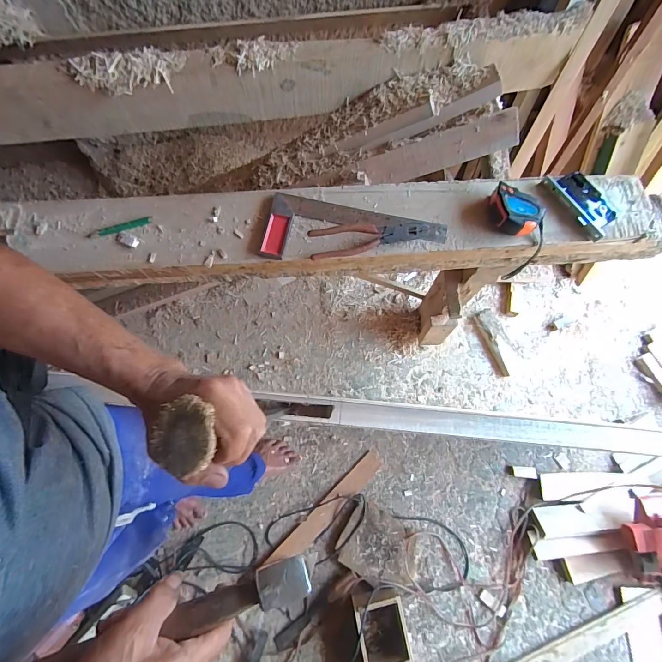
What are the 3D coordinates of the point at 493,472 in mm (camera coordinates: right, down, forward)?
(517, 451, 1171)

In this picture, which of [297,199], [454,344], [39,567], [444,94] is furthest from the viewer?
[454,344]

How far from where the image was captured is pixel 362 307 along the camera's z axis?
1.306m

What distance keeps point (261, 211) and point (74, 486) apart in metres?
0.466

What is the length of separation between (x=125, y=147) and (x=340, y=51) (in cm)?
81.3

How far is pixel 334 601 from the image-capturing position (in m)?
1.055

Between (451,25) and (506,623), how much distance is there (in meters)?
1.487

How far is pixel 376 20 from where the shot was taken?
907 millimetres

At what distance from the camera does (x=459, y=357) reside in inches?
50.19

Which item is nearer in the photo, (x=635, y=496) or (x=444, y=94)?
(x=444, y=94)

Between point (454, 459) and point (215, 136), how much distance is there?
1.306 m

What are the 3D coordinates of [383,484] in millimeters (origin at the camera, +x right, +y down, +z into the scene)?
(164, 482, 1153)

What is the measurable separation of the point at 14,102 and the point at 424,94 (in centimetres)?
82.0

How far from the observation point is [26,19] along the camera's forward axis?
0.815 metres

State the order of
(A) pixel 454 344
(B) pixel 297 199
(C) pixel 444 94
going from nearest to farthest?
(B) pixel 297 199 → (C) pixel 444 94 → (A) pixel 454 344

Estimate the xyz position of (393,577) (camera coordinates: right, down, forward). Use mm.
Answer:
(178, 699, 1046)

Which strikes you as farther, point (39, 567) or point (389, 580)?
point (389, 580)

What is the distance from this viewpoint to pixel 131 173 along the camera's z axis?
3.983 ft

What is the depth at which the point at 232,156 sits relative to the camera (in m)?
1.221

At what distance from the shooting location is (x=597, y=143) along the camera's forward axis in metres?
1.014

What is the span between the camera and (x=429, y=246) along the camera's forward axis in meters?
0.621

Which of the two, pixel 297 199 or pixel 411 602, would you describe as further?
pixel 411 602

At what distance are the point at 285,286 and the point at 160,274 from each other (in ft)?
2.287
